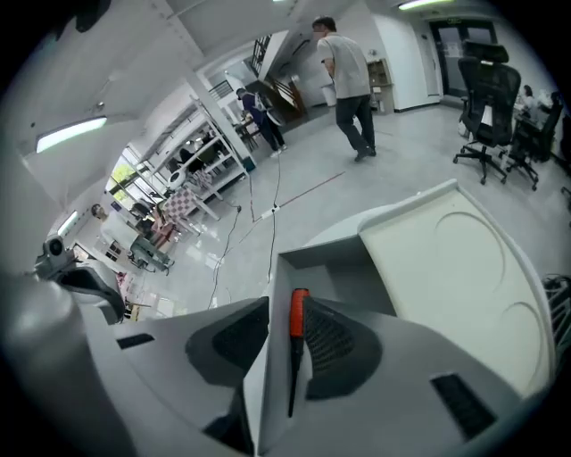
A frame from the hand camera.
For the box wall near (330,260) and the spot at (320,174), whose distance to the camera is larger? spot at (320,174)
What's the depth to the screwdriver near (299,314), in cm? 14.5
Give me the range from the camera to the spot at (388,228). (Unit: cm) 10.7
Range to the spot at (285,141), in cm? 274.9
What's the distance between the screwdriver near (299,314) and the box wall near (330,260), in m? 0.078
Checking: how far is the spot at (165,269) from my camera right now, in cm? 206.0
